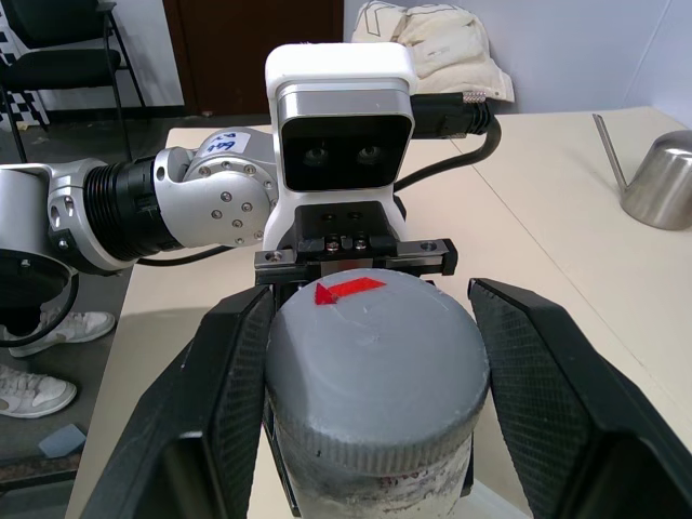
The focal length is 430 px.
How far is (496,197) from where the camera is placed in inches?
20.45

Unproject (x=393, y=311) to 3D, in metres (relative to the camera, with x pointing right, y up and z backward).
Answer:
(0.012, -0.012, -0.096)

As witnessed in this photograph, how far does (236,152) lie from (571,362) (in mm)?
188

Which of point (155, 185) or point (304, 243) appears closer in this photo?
point (304, 243)

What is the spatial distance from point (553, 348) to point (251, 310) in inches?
2.18

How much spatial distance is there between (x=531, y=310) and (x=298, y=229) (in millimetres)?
95

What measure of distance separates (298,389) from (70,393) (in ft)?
4.390

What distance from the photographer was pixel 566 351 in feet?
0.223

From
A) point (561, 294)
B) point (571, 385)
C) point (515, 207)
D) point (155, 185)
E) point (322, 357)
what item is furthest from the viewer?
point (515, 207)

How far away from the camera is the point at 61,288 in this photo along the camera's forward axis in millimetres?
243

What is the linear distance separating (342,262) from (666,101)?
2.856 feet

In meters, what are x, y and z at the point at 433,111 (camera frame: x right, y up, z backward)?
(0.032, 0.050, -0.146)

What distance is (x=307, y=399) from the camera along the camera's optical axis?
3.14 inches

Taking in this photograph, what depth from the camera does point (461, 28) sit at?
4.092 feet

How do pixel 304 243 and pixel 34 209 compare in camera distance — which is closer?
pixel 304 243

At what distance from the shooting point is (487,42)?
1251 mm

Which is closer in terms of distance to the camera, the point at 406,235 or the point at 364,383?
the point at 364,383

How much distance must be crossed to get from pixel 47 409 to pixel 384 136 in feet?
4.358

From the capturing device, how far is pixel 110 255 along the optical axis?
0.236 m

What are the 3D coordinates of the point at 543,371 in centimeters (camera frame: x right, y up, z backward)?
(3.4, -1.8, -7.0)

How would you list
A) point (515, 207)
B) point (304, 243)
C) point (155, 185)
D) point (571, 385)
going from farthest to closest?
point (515, 207) → point (155, 185) → point (304, 243) → point (571, 385)

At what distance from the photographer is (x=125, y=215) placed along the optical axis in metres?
0.225

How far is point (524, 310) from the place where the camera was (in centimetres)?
8.0
